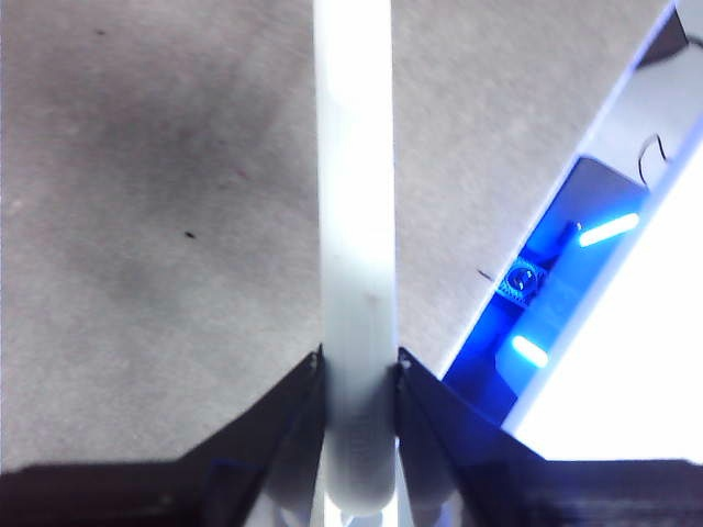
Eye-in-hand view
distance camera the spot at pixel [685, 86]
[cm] Roughly 103.3 cm from the viewpoint.
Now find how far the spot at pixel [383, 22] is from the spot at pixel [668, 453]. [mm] Estimated: 264 mm.
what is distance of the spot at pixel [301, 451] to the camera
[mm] Approximately 99 mm.
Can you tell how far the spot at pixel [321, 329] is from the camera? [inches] Roughly 10.4 in from the viewpoint.
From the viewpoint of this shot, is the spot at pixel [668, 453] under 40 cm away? yes
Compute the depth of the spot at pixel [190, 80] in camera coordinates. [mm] 270 mm, roughly.
